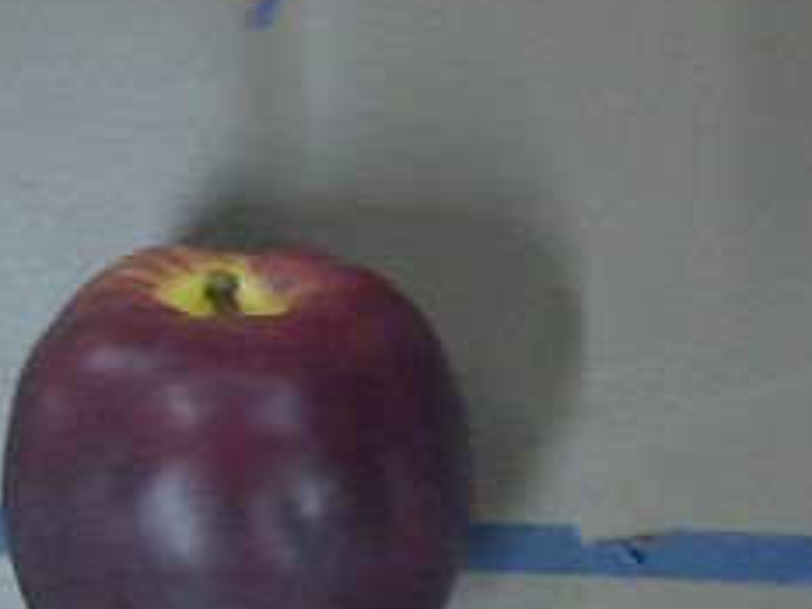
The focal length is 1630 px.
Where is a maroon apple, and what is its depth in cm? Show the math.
Pixel: (239, 428)
Edge pixels: (5, 514), (467, 514)
Apparent span = 467 - 5 = 462 px
Actual span ~ 7.5 cm
Depth = focal length * actual span / apparent span = 1630 * 7.5 / 462 = 26.5 cm
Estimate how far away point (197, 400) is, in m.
0.25
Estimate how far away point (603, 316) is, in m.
0.30
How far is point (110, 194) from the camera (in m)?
0.31
